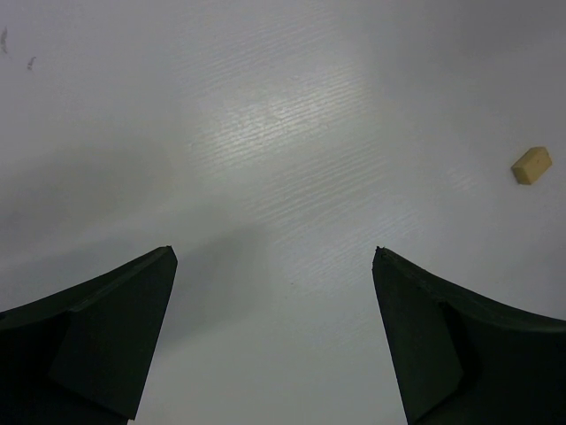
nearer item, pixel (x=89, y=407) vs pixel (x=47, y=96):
Pixel (x=89, y=407).
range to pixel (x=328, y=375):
29.7 centimeters.
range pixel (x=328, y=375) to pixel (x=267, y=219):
14.9 centimeters.
